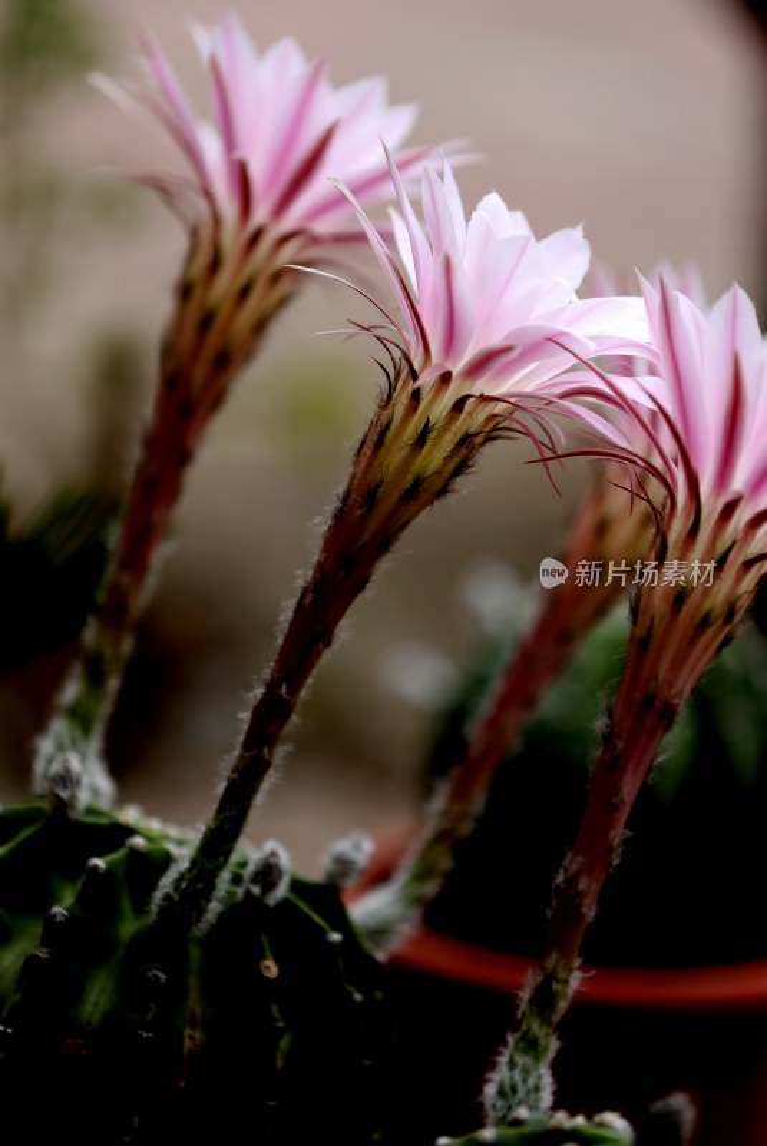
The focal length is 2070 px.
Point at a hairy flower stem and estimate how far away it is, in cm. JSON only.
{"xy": [605, 815], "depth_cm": 44.1}
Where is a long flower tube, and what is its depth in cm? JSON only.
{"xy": [224, 297], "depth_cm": 53.3}
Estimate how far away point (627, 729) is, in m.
0.437
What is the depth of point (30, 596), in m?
0.579
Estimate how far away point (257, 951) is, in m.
0.468
